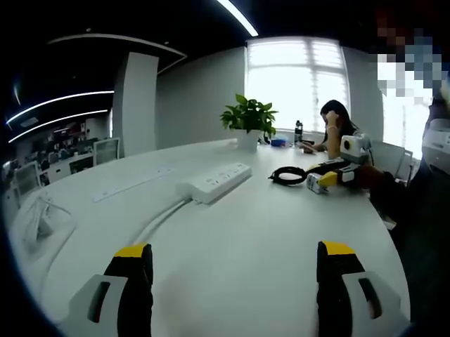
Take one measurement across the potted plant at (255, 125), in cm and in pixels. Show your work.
Real span ≈ 38.8 cm
Opposite edges: (220, 116), (275, 131)
Apparent span = √((275 - 220)² + (131 - 116)²) = 57 px
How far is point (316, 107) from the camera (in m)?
1.81
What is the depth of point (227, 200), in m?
0.28
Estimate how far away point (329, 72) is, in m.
1.49
